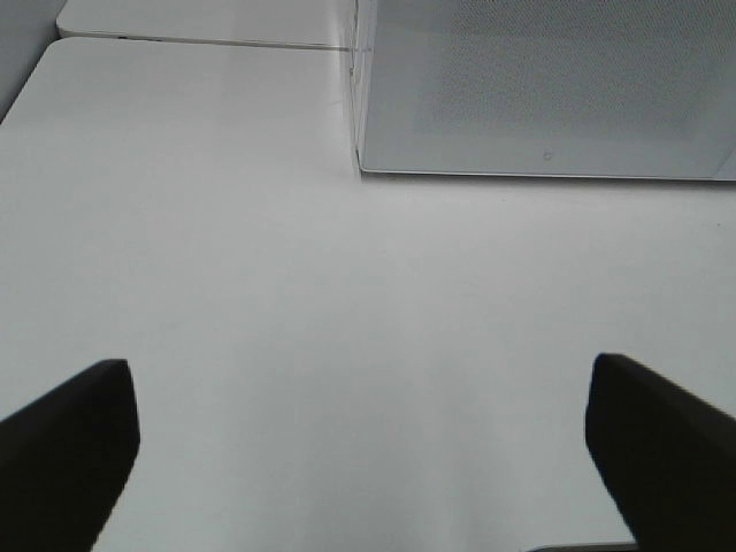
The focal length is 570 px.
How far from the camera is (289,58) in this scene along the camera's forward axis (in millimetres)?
693

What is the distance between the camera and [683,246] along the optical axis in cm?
50.2

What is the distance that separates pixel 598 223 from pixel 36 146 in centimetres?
53.6

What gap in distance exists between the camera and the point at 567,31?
0.436 metres

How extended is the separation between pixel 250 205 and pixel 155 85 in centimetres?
22.9

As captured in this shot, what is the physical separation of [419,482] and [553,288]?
19.8cm

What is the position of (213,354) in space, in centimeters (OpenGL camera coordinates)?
(-10.9, -7.4, -40.6)

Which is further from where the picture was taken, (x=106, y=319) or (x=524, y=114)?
(x=524, y=114)

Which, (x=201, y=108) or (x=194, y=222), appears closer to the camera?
(x=194, y=222)

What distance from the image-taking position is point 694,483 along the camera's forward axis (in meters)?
0.088

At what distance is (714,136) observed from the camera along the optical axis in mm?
514

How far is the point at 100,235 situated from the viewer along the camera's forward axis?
1.568 ft

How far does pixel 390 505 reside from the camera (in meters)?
0.343

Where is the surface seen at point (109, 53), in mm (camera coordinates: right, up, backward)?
(-303, 234, -678)

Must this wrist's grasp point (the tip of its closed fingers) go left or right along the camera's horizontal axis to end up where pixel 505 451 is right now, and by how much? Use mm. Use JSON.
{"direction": "right", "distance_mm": 90}

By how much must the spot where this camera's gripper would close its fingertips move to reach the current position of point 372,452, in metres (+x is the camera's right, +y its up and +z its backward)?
(0.004, -0.097, -0.243)

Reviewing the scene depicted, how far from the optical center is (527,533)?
337 mm

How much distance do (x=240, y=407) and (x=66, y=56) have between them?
51.4 centimetres

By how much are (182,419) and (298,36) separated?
0.533 m

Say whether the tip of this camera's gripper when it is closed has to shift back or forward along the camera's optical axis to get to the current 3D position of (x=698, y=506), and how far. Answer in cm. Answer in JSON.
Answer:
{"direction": "back", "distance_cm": 3.4}

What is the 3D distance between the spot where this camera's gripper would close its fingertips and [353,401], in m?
0.276

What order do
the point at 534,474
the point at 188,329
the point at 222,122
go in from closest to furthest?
the point at 534,474 < the point at 188,329 < the point at 222,122

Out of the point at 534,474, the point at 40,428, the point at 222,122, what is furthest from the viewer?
the point at 222,122

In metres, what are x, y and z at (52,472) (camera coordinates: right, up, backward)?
(-0.049, -0.035, -0.090)

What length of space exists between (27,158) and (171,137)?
132mm

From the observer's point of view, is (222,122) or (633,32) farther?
(222,122)

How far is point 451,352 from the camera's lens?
1.370ft
